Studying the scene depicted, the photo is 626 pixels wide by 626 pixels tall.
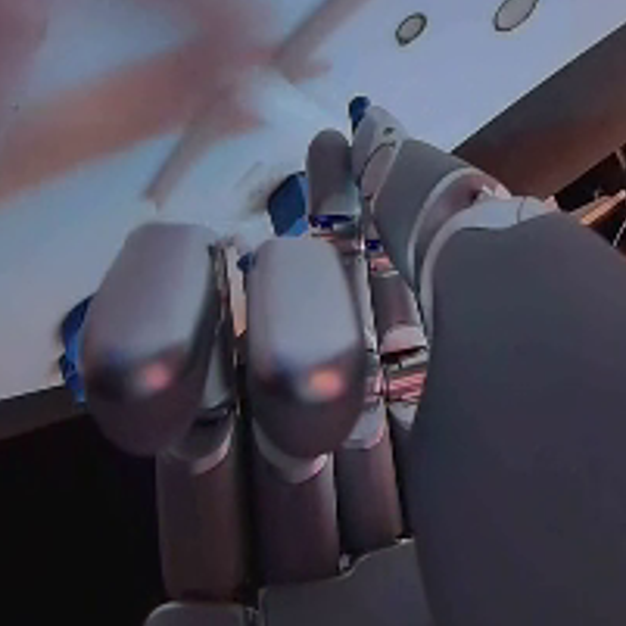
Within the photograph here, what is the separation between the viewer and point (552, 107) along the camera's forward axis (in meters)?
0.27

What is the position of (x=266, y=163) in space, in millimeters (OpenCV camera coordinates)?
(-22, -52, 185)

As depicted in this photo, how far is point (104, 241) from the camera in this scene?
178 mm

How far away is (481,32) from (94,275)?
195 millimetres

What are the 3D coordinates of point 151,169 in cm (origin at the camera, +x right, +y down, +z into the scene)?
(-6.4, -4.2, 15.7)

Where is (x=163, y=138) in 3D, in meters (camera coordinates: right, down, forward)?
(-0.056, -0.048, 0.147)

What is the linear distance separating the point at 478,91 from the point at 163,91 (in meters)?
0.16

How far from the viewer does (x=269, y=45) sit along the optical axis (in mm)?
131

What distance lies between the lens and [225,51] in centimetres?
12.6

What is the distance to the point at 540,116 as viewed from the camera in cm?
28.2

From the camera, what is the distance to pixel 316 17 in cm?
12.6

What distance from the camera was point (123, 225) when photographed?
17.7 cm

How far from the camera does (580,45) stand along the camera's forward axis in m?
0.20

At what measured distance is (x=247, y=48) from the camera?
12.8cm

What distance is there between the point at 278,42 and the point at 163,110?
0.04 m

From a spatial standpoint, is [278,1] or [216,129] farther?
[216,129]

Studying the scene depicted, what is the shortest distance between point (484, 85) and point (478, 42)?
0.145ft

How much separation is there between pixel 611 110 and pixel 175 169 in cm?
42.6

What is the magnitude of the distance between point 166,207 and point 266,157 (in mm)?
46
